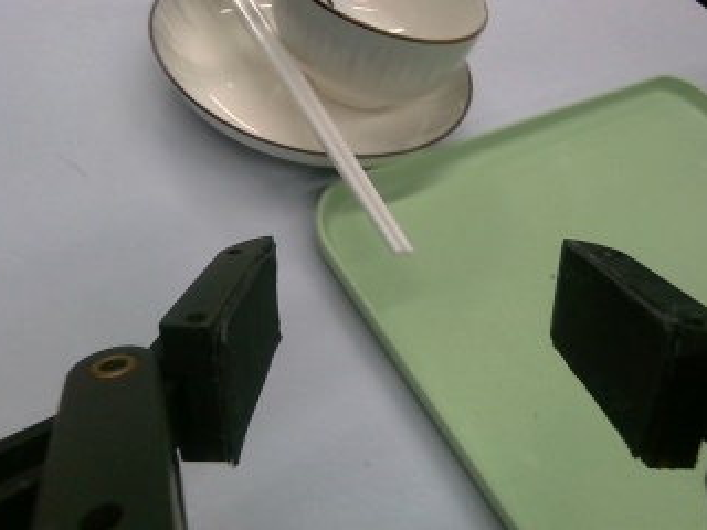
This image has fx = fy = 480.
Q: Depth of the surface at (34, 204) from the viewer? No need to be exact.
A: 21 cm or so.
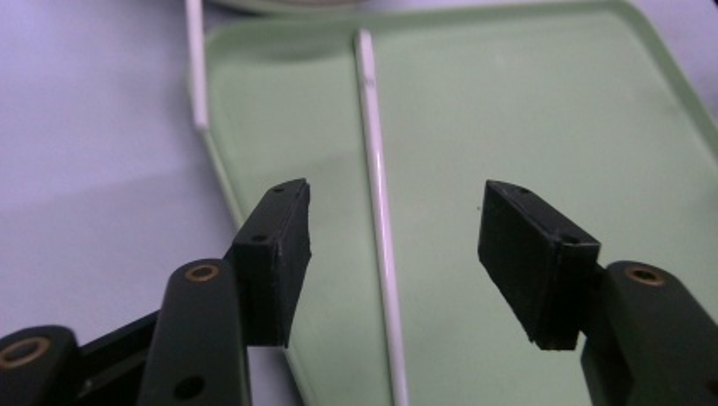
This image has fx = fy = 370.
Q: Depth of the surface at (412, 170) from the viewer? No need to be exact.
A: 18 cm or so.
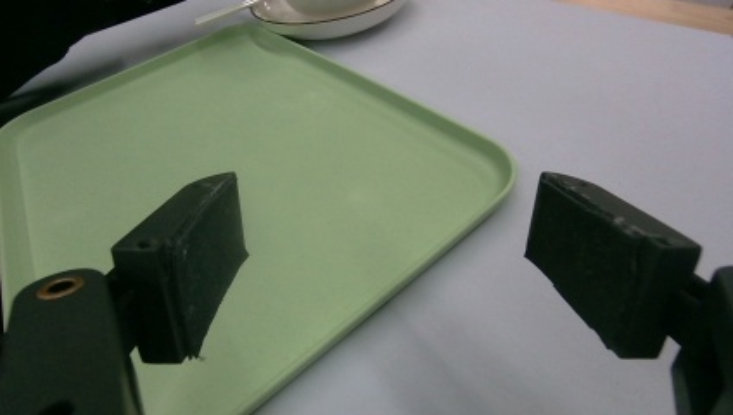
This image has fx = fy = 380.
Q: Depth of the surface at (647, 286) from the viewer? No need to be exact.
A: 7 cm or so.
